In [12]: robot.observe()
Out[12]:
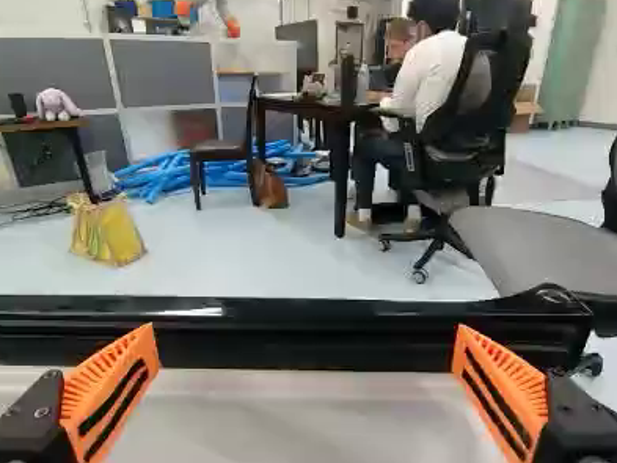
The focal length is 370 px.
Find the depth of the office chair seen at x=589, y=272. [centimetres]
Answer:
77
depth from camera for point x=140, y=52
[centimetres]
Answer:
322
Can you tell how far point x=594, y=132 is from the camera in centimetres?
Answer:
658
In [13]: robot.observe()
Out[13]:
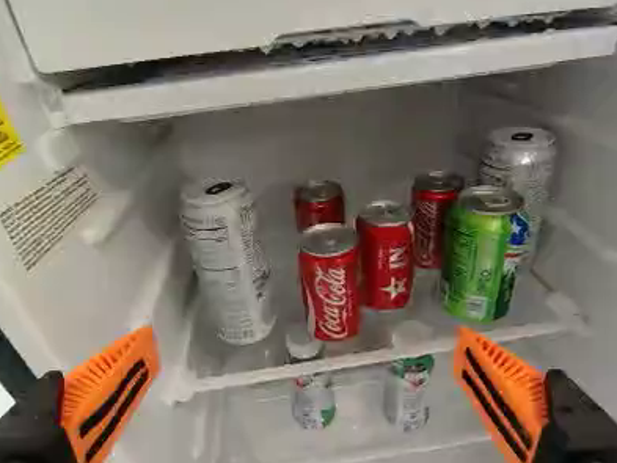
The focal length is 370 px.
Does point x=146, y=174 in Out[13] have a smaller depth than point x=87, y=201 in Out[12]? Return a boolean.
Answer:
True
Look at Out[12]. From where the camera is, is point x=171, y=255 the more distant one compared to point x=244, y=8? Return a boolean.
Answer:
False
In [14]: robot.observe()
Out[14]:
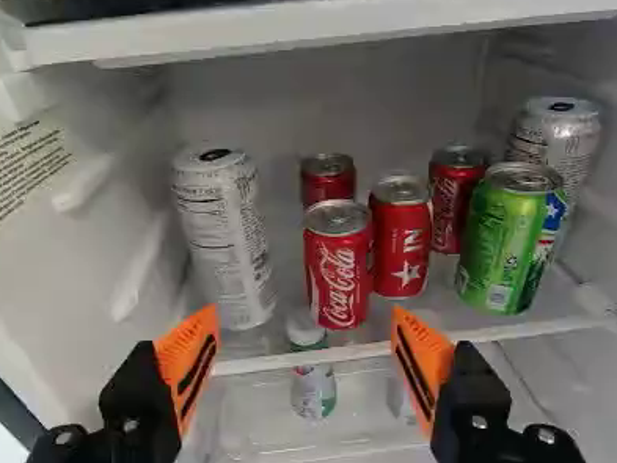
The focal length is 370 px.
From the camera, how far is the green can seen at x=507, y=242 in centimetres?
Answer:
28
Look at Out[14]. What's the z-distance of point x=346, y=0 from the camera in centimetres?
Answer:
19
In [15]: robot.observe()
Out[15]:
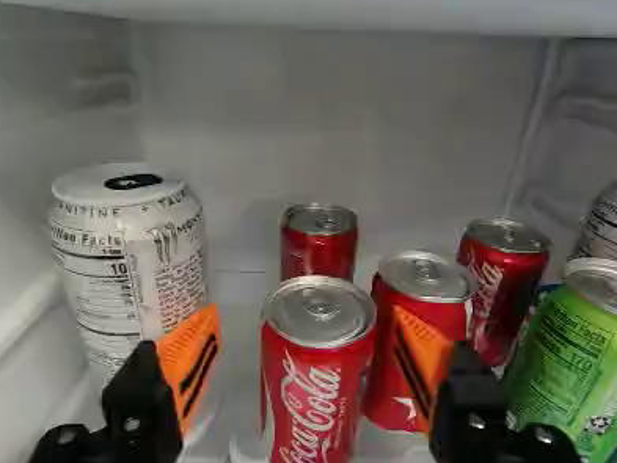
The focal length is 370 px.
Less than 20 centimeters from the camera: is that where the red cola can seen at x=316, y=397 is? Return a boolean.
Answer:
True
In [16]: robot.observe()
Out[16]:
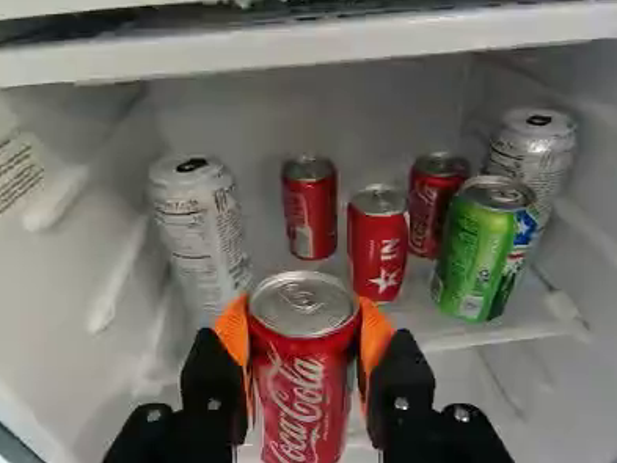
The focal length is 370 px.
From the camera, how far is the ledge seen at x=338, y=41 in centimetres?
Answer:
19
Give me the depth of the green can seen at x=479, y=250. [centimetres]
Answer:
29
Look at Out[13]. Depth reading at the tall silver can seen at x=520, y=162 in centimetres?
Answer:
33
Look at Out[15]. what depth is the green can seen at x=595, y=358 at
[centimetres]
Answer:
16
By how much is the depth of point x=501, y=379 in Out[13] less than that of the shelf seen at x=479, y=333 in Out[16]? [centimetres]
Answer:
19
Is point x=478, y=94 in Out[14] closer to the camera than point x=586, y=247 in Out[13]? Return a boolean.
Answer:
False
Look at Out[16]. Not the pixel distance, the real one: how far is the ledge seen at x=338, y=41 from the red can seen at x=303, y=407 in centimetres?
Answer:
17
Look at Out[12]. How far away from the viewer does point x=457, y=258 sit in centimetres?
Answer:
209
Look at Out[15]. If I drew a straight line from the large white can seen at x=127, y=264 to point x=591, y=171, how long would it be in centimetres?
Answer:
34
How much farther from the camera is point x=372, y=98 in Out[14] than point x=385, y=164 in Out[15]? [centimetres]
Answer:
9
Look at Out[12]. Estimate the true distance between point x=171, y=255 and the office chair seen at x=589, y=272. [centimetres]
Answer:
195
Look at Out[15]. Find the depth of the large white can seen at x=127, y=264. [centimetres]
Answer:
15
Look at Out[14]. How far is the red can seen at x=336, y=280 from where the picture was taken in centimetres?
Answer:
30
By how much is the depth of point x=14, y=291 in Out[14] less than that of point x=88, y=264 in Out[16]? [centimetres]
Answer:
9
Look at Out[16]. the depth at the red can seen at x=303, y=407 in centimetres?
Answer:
14
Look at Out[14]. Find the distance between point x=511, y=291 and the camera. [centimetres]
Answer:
31
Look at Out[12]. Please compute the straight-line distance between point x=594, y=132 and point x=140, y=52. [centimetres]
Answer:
718
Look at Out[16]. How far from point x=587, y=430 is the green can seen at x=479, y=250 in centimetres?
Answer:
22
